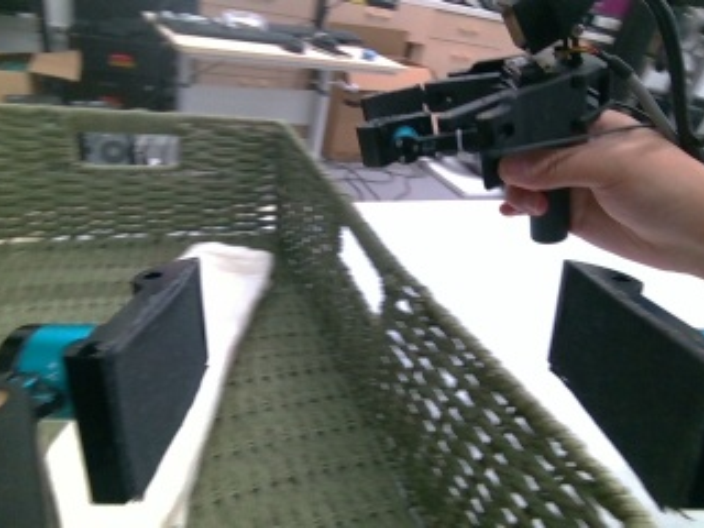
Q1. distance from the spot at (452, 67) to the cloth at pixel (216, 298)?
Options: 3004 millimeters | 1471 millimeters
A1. 3004 millimeters

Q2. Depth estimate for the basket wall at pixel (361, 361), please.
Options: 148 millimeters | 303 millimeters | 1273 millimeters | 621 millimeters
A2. 303 millimeters

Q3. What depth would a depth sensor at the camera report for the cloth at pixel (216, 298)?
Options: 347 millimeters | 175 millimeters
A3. 347 millimeters

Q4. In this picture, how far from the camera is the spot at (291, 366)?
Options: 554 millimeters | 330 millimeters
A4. 330 millimeters

